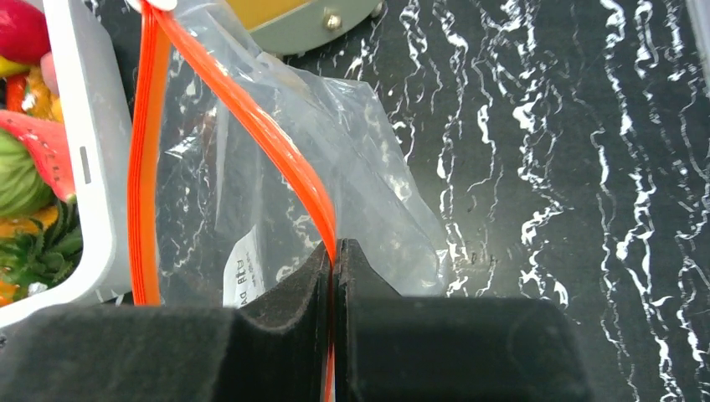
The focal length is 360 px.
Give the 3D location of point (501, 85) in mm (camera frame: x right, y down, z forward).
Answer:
(191, -157, 473)

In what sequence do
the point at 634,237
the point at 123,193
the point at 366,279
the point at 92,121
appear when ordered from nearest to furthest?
the point at 366,279, the point at 92,121, the point at 123,193, the point at 634,237

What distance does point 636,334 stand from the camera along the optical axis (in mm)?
390

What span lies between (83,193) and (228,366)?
0.33m

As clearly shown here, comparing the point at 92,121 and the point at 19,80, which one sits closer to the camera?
the point at 92,121

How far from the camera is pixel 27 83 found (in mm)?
455

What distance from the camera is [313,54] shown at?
0.49 m

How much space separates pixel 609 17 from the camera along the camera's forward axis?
1.620 feet

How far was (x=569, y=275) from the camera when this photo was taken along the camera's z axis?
0.41 m

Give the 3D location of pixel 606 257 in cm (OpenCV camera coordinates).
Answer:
(28.8, 6.1, 41.2)

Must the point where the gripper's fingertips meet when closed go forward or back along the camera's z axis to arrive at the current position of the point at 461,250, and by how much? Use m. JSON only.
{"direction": "forward", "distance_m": 0.270}

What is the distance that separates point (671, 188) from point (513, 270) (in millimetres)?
220

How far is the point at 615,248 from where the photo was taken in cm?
41.4

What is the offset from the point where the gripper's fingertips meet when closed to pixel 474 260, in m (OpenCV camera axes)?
(0.145, 0.046, 0.267)

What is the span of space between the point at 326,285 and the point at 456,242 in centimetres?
33.3

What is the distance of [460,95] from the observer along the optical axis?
0.47 meters

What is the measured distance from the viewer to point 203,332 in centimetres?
3.6

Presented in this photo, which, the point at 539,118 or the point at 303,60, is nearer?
the point at 539,118

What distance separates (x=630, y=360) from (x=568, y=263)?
0.12m

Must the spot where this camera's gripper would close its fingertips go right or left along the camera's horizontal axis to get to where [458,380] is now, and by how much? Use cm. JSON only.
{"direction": "right", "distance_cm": 1.7}

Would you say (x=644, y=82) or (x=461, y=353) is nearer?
(x=461, y=353)

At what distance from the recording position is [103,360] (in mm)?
31

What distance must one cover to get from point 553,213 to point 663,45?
0.950 feet

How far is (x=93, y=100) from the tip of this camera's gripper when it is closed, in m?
0.32

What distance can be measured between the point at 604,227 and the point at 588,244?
2.9cm

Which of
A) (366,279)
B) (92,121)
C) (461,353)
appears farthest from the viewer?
(92,121)

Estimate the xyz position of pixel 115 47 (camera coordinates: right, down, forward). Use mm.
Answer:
(-340, -223, 510)
